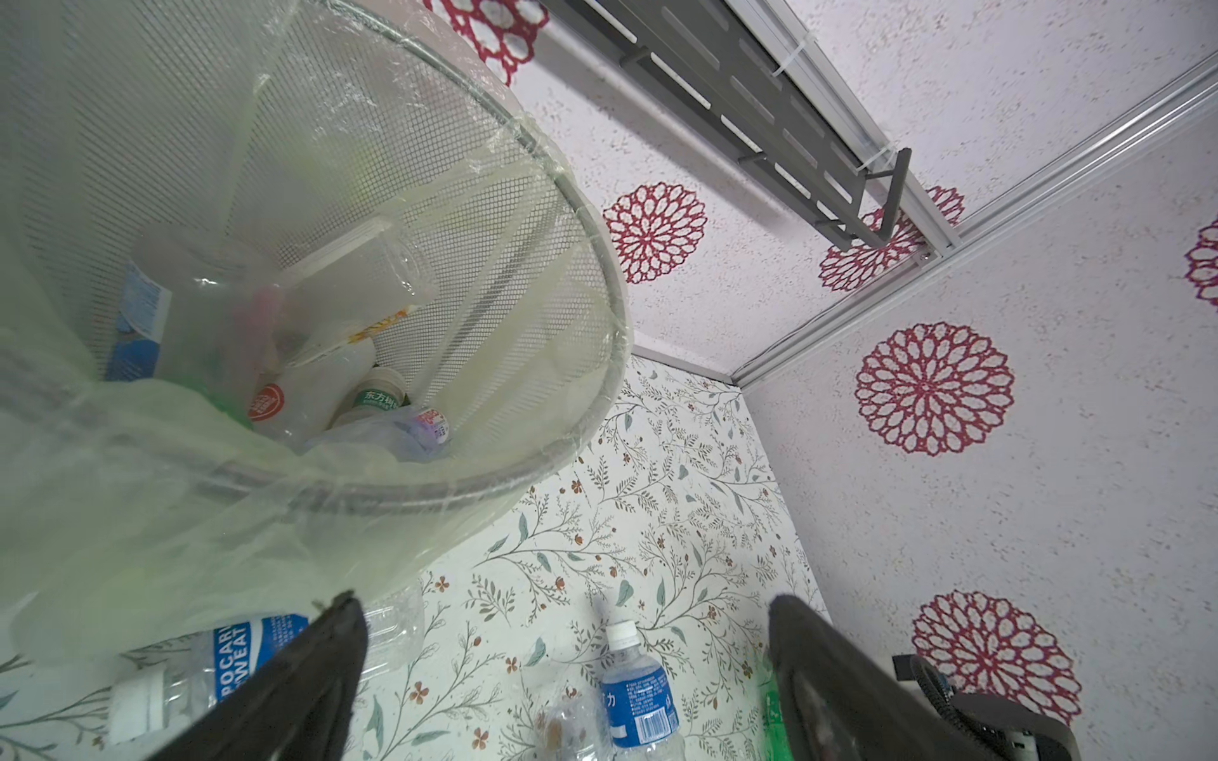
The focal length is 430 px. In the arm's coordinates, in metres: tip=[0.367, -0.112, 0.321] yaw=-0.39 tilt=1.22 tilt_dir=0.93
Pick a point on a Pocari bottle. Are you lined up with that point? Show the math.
Pocari bottle: at (640, 706)
Going straight down, the gripper lands at: (328, 701)
Gap right in the picture ≈ 0.240 m
Gap up in the picture ≈ 0.000 m
Picture right, in the arm's axes = (cos(yaw), sin(yaw)) = (cos(-0.39), sin(-0.39)) = (0.925, -0.380)
Picture up, in the arm's axes = (-sin(yaw), cos(yaw)) = (0.380, 0.925)
Move = gap right * picture right + gap up * picture up = 0.240 * (0.925, -0.380) + 0.000 * (0.380, 0.925) = (0.222, -0.091) m
Goal = tip + move = (0.367, -0.112) + (0.222, -0.091) = (0.589, -0.203) m
Distance to move = sqrt(0.222^2 + (-0.091)^2) = 0.240 m
Lined up (within 0.02 m)? 0.240 >= 0.02, so no
